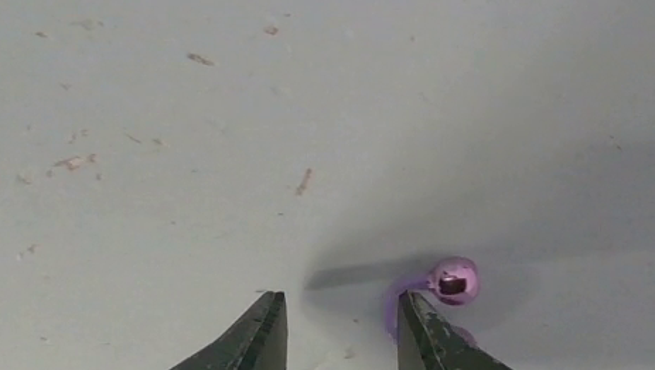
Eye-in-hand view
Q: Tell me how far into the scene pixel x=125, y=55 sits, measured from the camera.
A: About 140mm
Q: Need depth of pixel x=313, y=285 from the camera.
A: About 157mm
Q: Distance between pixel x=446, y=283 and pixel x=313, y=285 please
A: About 35mm
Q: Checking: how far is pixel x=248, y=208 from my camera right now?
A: About 151mm
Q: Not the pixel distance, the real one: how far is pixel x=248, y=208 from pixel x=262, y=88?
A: About 29mm
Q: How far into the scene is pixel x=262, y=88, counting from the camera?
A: About 145mm
